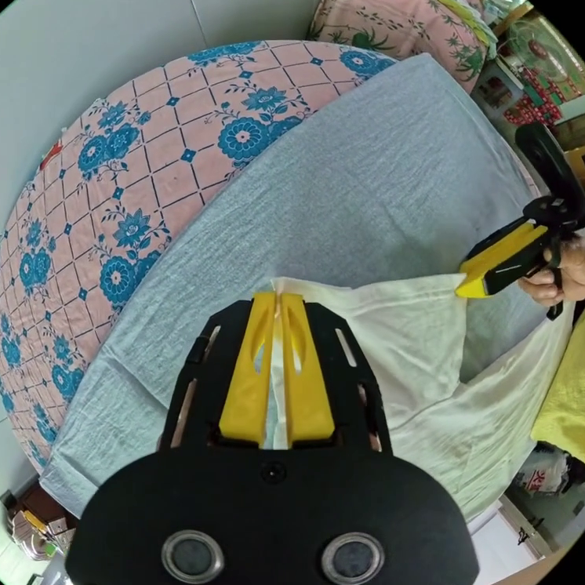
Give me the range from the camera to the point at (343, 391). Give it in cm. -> Roughly 7.2 centimetres
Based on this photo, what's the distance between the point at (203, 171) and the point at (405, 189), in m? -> Roughly 0.224 metres
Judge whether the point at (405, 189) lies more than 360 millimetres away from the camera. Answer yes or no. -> No
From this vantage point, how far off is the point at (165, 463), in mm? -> Roughly 41 millimetres
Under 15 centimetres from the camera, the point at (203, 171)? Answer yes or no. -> No
